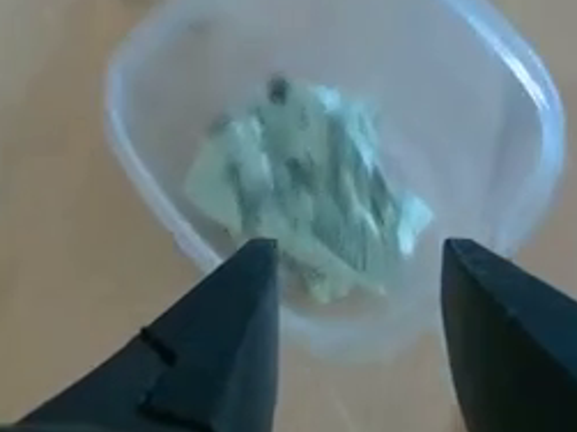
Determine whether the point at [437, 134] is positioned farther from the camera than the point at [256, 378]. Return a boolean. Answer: True
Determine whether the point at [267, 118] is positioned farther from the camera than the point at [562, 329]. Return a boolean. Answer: True
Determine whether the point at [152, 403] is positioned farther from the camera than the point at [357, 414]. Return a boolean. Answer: False
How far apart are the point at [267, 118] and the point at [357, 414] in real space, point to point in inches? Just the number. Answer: 3.0
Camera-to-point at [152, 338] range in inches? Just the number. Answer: 3.0
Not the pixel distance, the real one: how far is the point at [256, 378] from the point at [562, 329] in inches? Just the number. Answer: 1.3
